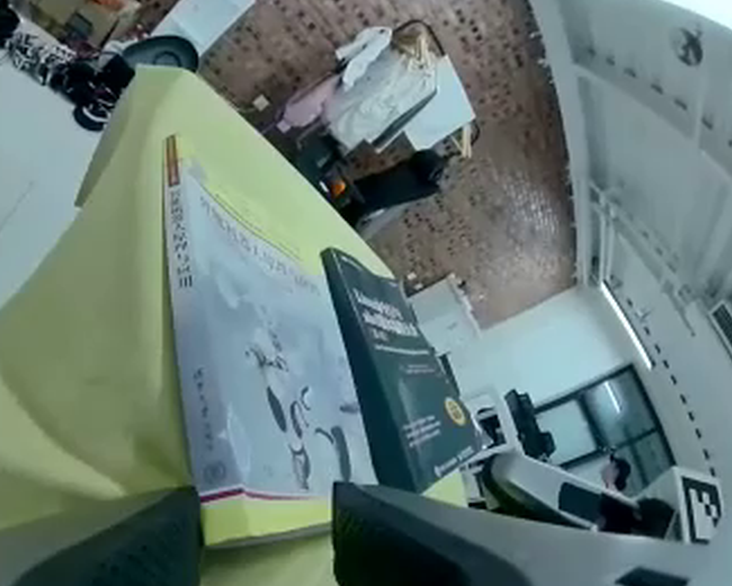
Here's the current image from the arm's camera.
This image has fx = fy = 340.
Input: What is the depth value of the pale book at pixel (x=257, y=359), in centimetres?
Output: 18.0 cm.
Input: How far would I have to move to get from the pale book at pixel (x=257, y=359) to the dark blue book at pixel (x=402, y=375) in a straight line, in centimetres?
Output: 20.6 cm.
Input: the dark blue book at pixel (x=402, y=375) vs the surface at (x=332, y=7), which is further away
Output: The surface at (x=332, y=7).
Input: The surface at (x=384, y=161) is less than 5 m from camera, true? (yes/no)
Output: Yes.
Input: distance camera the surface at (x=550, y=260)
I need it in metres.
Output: 4.795 m.
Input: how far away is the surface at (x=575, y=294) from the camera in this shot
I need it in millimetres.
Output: 5323 mm.
